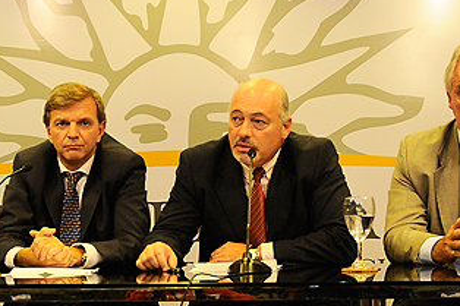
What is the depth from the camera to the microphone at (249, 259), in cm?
230.3
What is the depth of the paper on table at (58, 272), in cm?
244.0
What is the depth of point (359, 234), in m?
2.350
